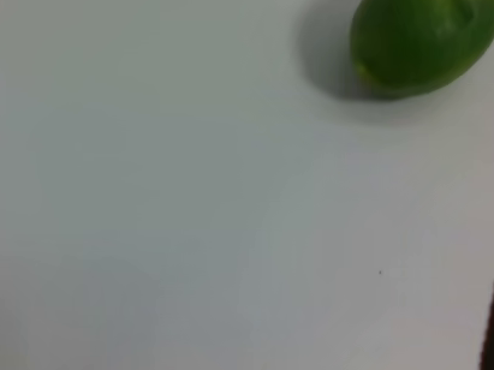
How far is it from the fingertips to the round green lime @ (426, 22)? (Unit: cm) 27.9 centimetres.
